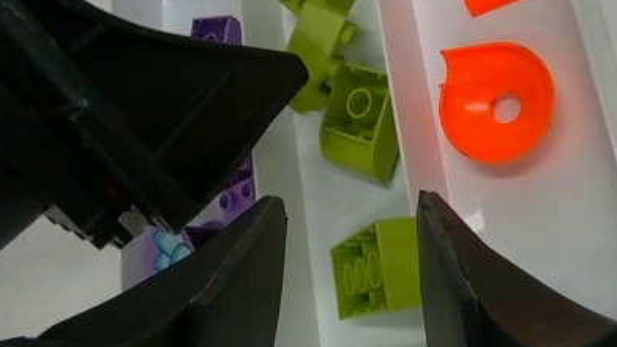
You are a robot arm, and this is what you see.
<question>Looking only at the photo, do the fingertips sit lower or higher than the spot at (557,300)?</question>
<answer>higher</answer>
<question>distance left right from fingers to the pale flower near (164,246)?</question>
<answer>left by 10.0 cm</answer>
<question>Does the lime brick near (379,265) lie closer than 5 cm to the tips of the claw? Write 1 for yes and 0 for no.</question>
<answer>0</answer>
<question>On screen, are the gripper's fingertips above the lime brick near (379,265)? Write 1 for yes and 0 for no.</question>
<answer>1</answer>
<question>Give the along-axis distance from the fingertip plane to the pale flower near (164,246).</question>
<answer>about 7.7 cm</answer>
